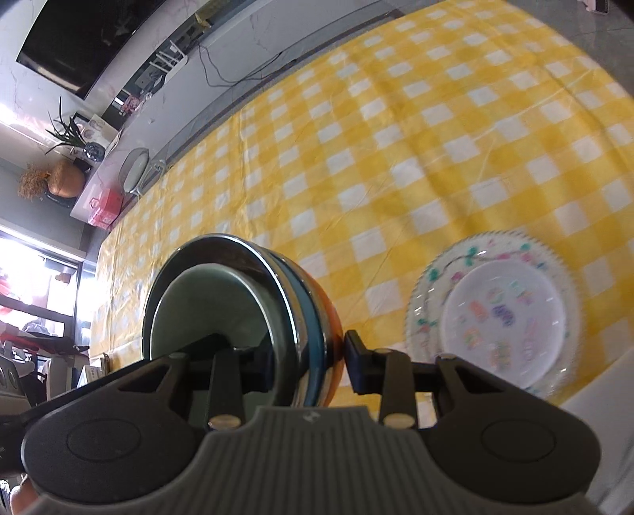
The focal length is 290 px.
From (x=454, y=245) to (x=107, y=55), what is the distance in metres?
2.07

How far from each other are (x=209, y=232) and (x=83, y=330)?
237.4 cm

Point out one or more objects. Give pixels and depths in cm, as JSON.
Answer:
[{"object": "yellow checked tablecloth", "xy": [396, 138], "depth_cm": 30.6}]

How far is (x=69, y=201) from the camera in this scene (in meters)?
1.93

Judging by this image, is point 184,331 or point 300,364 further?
point 184,331

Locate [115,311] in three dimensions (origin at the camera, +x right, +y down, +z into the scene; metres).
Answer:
(-0.453, 0.102, 0.565)

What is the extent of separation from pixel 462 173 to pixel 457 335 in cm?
15.7

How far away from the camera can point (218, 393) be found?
6.8cm

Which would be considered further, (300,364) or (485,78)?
(485,78)

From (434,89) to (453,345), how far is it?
0.30 m

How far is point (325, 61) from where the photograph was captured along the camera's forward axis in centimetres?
42.5

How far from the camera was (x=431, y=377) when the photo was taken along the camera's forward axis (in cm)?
8.4

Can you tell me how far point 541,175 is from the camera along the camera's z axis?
209mm

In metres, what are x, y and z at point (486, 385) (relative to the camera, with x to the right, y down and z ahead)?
(0.048, 0.033, 0.068)

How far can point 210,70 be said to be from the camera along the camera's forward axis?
1345 millimetres

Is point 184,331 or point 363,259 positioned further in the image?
point 363,259

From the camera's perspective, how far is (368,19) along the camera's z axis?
1.07 metres

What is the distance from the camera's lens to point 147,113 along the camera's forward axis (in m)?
1.47
